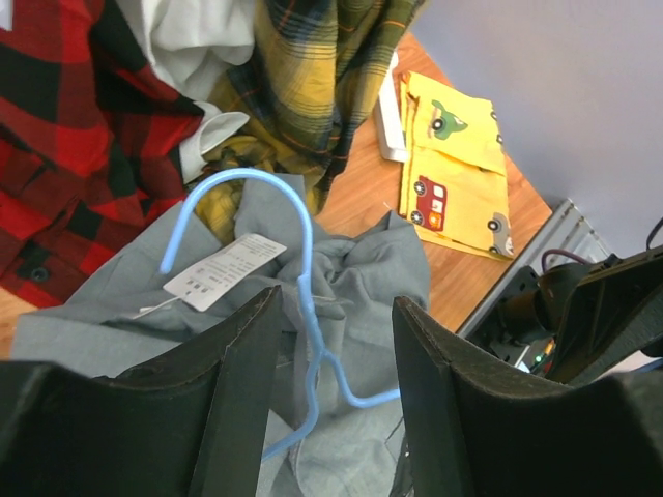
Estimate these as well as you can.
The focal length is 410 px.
1. Would you say the spot at pixel (523, 47) or the spot at pixel (339, 362) is farther from the camera?
The spot at pixel (523, 47) lies farther out.
2. What's the distance to the spot at pixel (550, 261) from the camera position?
Maybe 63.9 centimeters.
3. From this vantage point, how far off is the spot at pixel (247, 341)?
That's 9.7 centimeters.
